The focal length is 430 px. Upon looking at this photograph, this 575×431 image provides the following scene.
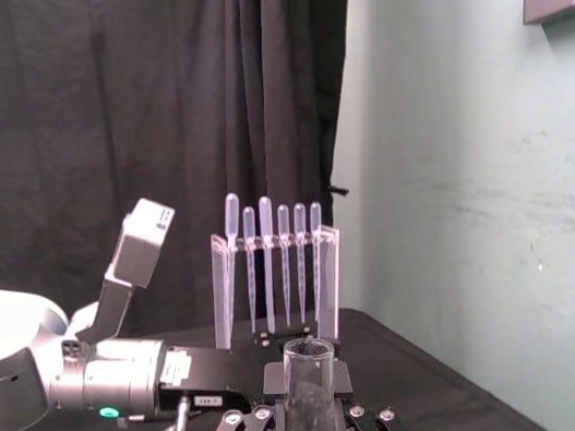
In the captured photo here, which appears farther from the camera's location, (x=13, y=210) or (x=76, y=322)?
(x=13, y=210)

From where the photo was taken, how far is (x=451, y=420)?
45.6 centimetres

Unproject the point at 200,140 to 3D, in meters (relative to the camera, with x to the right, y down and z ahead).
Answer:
(-0.222, -0.191, 1.094)

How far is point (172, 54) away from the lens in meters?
1.085

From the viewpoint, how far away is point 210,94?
1.067 m

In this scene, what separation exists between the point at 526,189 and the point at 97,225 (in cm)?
98.3

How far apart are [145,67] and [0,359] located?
36.72 inches

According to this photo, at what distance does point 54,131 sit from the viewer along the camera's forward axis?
41.80 inches

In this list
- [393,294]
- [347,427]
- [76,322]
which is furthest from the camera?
[393,294]

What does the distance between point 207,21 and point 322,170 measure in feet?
1.537

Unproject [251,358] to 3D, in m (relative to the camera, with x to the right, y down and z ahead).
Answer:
(-0.029, 0.115, 0.343)

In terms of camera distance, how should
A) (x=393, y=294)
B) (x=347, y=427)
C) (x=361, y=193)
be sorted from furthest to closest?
(x=361, y=193) → (x=393, y=294) → (x=347, y=427)

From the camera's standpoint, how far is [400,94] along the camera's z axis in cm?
105.1

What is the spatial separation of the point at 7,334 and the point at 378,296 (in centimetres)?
104.3

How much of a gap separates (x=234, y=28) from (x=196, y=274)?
62.1 cm

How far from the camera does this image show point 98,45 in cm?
104.7

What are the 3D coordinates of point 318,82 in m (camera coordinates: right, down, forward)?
(0.075, -0.329, 1.069)

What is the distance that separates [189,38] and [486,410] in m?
1.013

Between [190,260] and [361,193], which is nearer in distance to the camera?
[190,260]

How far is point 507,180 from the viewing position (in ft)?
2.554

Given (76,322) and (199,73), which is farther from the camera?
(199,73)

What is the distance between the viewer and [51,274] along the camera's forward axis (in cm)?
111.4

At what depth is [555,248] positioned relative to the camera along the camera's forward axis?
2.290 ft
